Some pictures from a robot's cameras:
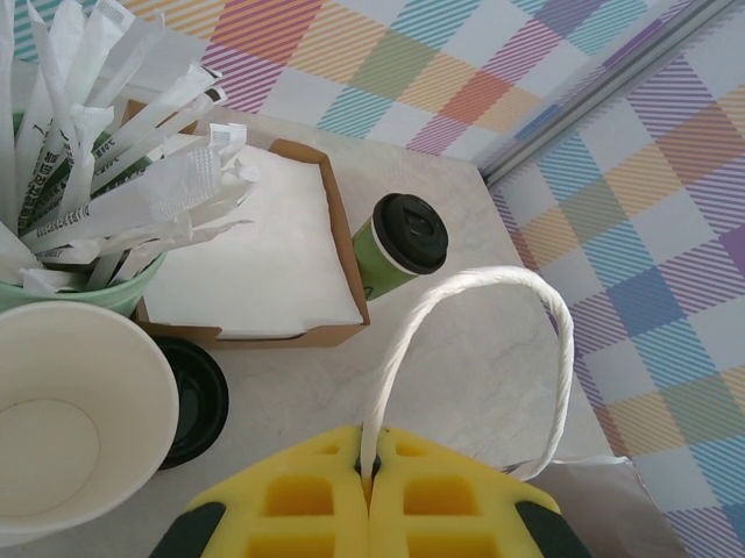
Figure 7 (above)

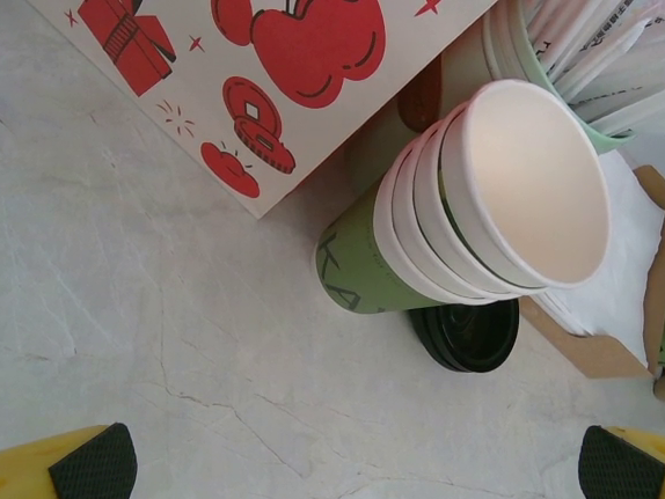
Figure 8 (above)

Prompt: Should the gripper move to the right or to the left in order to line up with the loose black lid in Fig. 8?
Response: Right.

